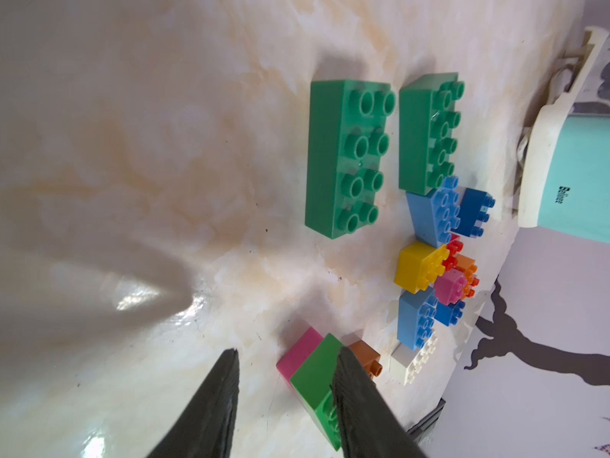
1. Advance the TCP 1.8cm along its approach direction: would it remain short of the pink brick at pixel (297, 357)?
yes
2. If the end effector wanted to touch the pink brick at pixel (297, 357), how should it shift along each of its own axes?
right by 0.8cm, down by 4.8cm, forward by 3.9cm
